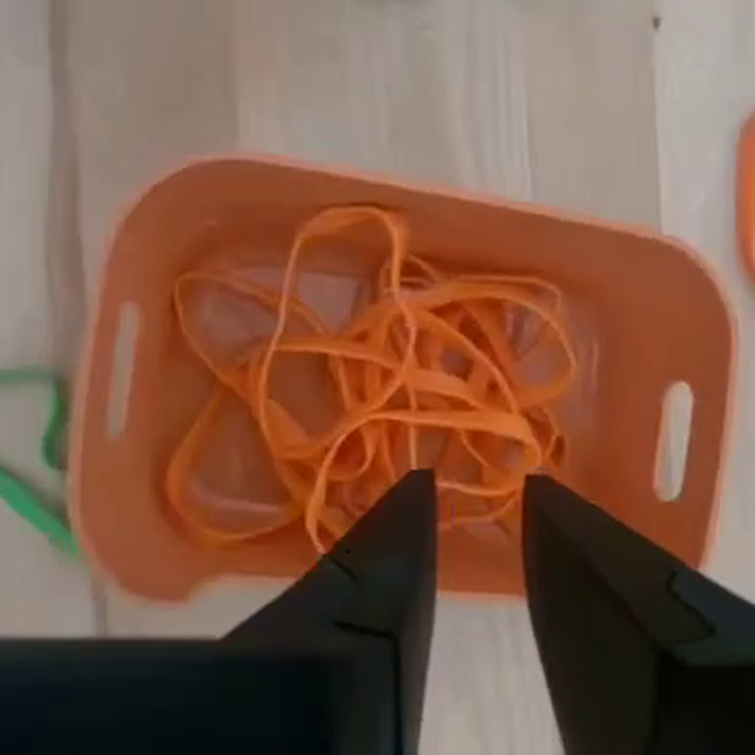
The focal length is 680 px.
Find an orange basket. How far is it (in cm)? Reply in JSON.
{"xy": [145, 504], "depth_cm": 17.2}
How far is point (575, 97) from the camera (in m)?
0.23
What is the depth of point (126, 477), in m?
0.17
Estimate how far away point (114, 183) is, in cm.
19.9
